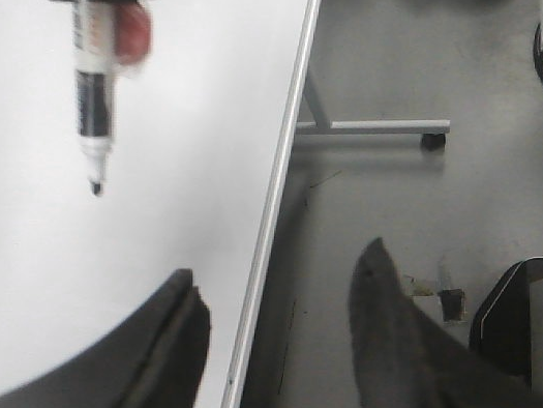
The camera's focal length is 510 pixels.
For point (323, 59) versus point (385, 370), closer to the camera is point (385, 370).
For point (512, 60) versus point (264, 148), closer to the camera is point (264, 148).
For point (278, 298) versus point (251, 332), closer to the camera is point (251, 332).
The distance from the camera to point (261, 200) comes out to 48.5 cm.
